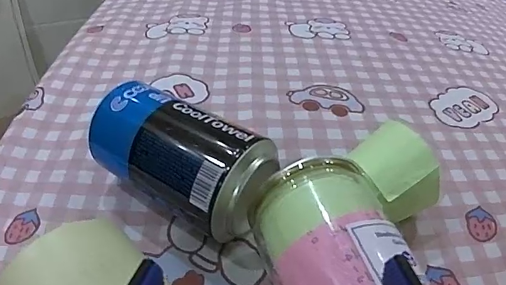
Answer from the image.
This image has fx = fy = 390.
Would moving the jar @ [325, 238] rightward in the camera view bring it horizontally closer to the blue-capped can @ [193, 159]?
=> no
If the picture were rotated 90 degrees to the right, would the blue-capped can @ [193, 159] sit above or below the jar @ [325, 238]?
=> above
